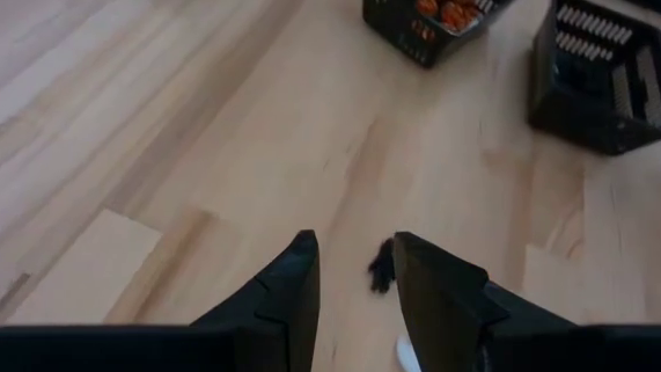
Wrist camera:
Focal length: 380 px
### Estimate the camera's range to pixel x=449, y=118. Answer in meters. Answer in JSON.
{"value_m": 0.330}

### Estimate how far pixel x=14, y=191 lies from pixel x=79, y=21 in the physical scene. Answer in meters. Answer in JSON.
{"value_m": 0.164}

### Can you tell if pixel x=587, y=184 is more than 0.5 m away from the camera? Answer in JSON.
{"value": false}

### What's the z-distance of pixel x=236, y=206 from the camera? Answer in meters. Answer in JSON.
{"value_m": 0.252}

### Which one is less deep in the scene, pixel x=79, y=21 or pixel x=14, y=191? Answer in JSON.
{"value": "pixel x=14, y=191"}

